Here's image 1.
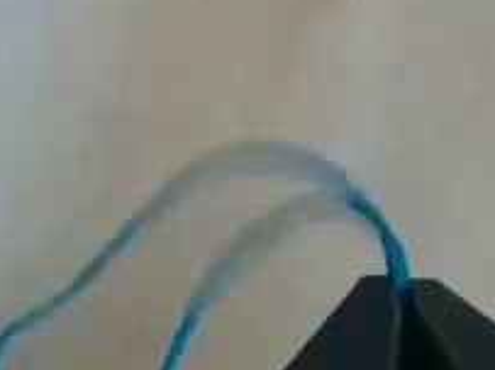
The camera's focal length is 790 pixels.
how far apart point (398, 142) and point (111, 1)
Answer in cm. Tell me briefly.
My estimate is 6.6 centimetres.
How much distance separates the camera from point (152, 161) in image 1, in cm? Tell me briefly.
15.5 centimetres, roughly.
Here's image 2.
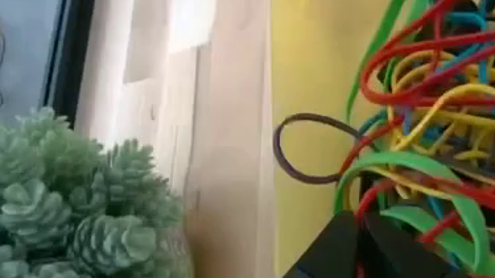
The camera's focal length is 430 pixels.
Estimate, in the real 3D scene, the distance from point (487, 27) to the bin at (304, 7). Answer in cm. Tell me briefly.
Estimated: 7.4 centimetres.
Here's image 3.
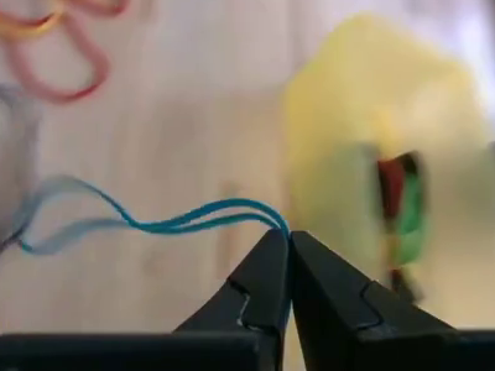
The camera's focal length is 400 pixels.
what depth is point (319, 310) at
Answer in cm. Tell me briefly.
Somewhere near 7.8 centimetres.
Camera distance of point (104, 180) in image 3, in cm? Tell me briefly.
About 18.3 centimetres.
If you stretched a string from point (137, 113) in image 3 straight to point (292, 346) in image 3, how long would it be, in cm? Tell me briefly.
I get 14.4 centimetres.
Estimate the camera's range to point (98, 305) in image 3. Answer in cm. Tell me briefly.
I'd estimate 16.8 centimetres.
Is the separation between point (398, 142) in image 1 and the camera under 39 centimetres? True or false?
True.
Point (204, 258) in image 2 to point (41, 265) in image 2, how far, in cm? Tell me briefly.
Close to 11.3 centimetres.
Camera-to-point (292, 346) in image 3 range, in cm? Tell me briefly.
Close to 21.2 centimetres.
